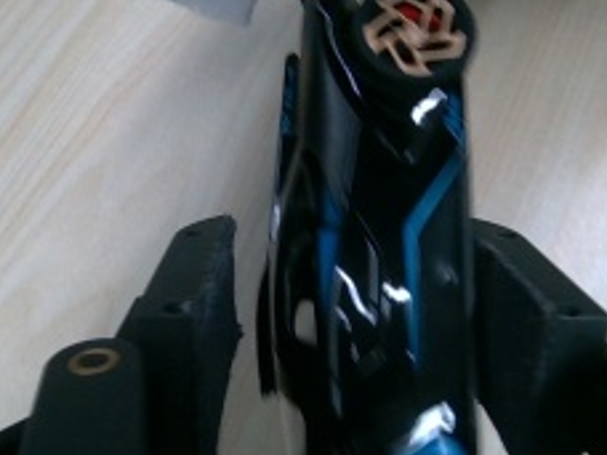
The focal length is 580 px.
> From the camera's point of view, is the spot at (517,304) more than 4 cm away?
yes
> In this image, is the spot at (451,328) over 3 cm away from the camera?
yes
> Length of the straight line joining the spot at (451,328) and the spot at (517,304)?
1.0 cm
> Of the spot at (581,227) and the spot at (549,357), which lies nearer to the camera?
the spot at (549,357)
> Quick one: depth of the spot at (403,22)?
8.4 cm
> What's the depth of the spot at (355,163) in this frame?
8.0 cm
